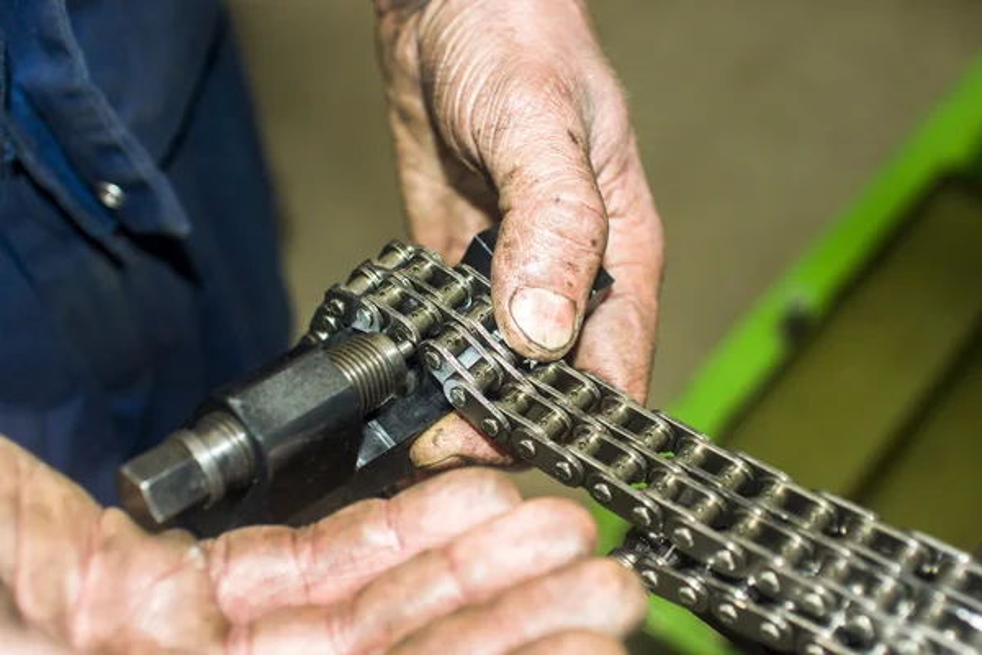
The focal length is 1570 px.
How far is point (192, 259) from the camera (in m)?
0.476
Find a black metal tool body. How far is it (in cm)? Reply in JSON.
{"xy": [301, 429], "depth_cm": 34.8}
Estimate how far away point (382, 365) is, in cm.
36.5
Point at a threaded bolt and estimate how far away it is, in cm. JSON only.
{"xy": [370, 367], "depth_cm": 36.2}
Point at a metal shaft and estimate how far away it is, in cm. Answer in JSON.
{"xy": [262, 428], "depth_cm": 34.2}
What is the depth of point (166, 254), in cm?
47.3
